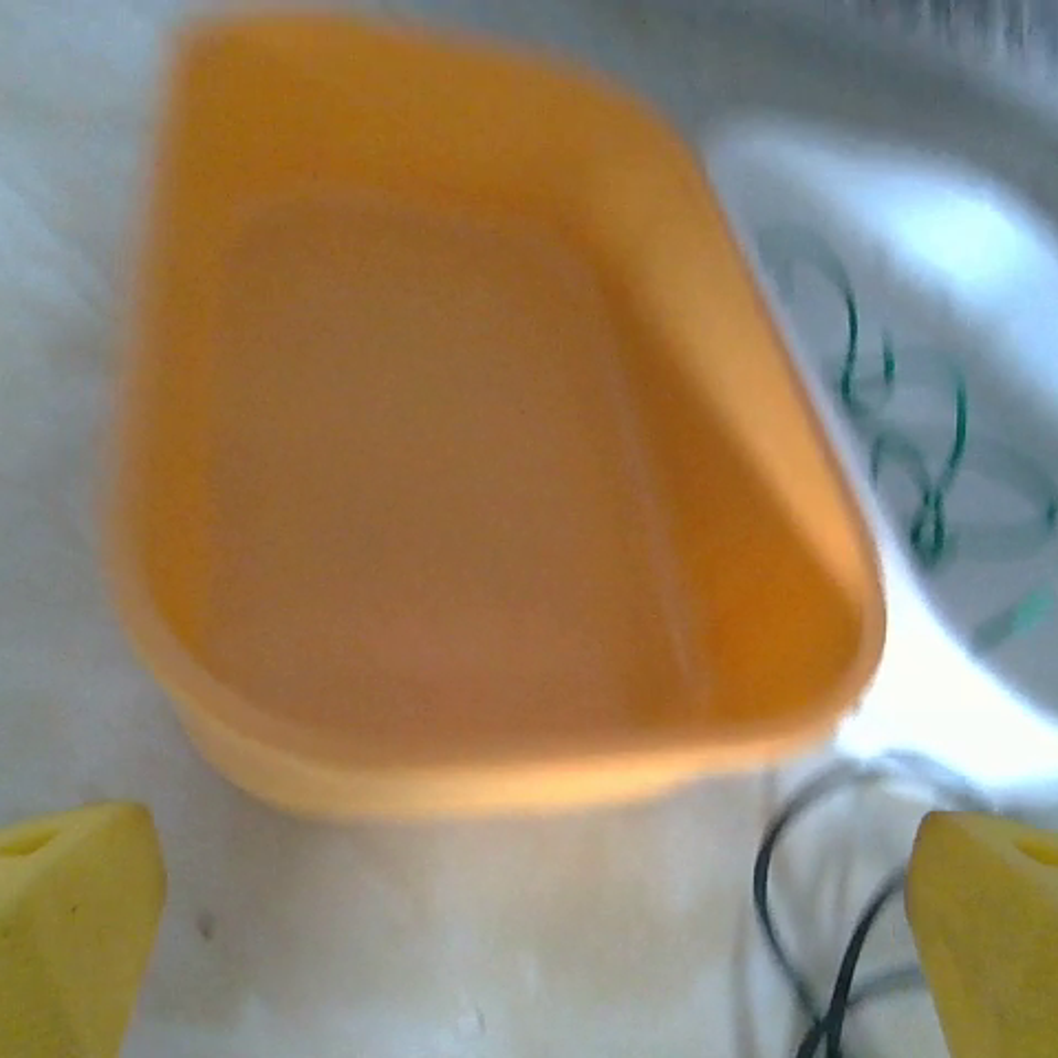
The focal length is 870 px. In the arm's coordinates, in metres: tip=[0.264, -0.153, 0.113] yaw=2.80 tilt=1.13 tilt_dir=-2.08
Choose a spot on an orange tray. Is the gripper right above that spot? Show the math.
Orange tray: pixel (501, 776)
Where the gripper would land: (356, 1001)
Gap right in the picture ~ 0.011 m
Gap up in the picture ~ 0.026 m
Picture right, in the arm's axes = (cos(yaw), sin(yaw)) = (cos(2.80), sin(2.80)) = (-0.942, 0.335)
Picture up, in the arm's axes = (-sin(yaw), cos(yaw)) = (-0.335, -0.942)
Move = gap right * picture right + gap up * picture up = 0.011 * (-0.942, 0.335) + 0.026 * (-0.335, -0.942) = (-0.019, -0.021) m
Target = tip + move = (0.264, -0.153) + (-0.019, -0.021) = (0.245, -0.174) m
Length of the move = sqrt((-0.019)**2 + (-0.021)**2) = 0.028 m
Lined up (within 0.02 m)? 0.028 >= 0.02, so no
